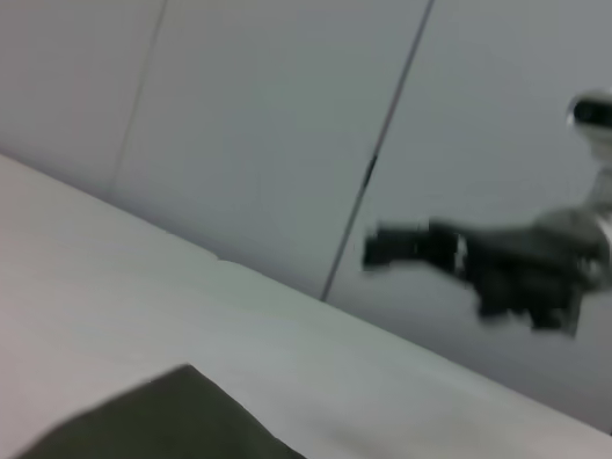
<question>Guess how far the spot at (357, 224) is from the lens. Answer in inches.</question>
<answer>34.7 inches</answer>
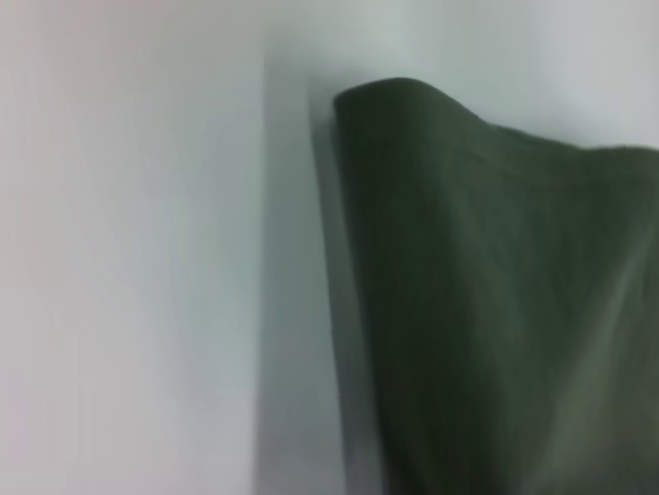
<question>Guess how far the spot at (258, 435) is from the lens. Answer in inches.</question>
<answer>6.9 inches</answer>
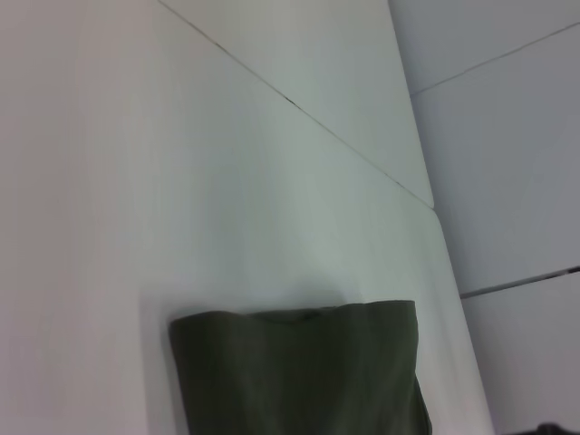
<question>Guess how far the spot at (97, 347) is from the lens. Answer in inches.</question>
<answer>10.2 inches</answer>
